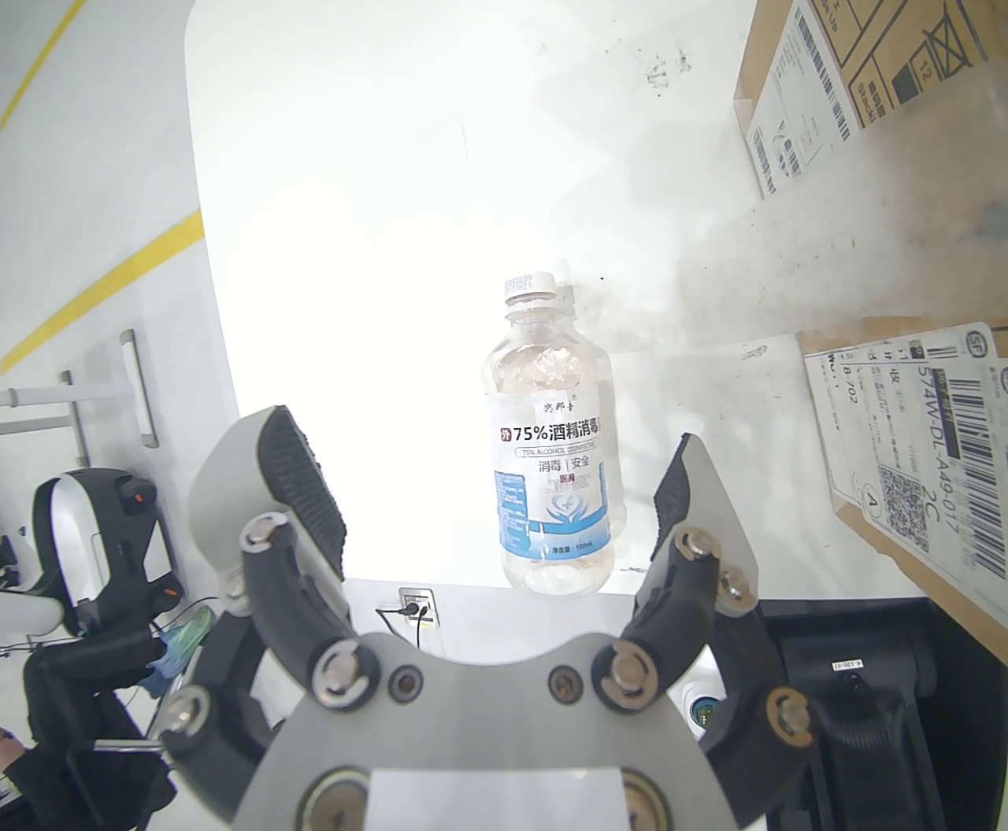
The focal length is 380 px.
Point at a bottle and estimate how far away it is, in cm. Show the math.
Position in the image: (551, 428)
Opposite edges: (536, 273), (568, 596)
Apparent span = sqrt((568 - 536)**2 + (596 - 273)**2) = 325 px
Actual span ~ 17.4 cm
Distance from the camera = focal length * actual span / apparent span = 380 * 17.4 / 325 = 20.3 cm
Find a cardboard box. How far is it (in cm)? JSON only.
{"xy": [824, 68], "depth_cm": 11.1}
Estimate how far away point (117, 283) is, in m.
1.38
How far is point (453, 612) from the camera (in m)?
0.35
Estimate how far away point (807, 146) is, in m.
0.14
